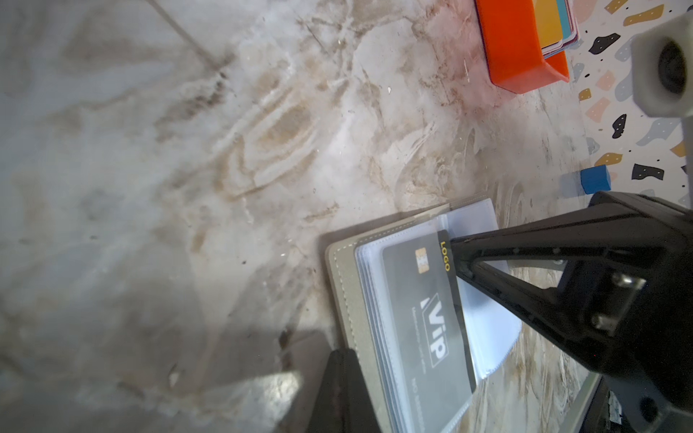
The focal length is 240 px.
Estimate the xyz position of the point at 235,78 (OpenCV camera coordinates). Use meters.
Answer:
(-0.039, -0.051, 0.090)

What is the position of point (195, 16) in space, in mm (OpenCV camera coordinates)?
(-51, -68, 84)

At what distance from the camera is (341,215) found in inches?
4.34

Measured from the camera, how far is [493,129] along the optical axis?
8.77 inches

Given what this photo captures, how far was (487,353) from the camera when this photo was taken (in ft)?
0.500

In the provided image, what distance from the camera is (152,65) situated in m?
0.075

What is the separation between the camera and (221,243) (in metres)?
0.080

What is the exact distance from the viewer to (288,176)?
9.7cm

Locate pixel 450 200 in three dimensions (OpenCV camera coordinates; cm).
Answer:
(7.4, -1.7, 16.5)

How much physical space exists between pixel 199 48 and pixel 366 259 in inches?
3.72

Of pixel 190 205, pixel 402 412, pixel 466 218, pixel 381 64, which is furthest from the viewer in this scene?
pixel 466 218

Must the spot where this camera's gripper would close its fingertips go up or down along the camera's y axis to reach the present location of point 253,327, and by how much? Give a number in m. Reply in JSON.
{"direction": "up", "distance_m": 0.019}

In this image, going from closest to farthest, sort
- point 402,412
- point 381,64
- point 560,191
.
point 402,412, point 381,64, point 560,191

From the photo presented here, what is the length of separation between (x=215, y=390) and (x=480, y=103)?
257mm

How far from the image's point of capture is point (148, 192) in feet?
0.233

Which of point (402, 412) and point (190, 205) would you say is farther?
point (402, 412)

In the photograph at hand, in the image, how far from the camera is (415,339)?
11.3 centimetres

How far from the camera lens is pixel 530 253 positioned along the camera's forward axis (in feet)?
0.385

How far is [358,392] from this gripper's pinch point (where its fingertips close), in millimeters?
23

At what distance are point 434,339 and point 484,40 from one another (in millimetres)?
260

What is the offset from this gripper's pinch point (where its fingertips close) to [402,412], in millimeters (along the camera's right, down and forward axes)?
(27, 23, 11)

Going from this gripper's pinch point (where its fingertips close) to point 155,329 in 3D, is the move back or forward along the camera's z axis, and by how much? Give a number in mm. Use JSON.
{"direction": "back", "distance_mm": 26}

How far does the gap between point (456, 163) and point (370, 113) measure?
83mm

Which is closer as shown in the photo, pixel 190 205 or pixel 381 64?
pixel 190 205

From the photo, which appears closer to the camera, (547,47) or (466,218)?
(466,218)

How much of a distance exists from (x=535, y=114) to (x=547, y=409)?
0.303 meters

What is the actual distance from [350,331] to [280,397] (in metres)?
0.033
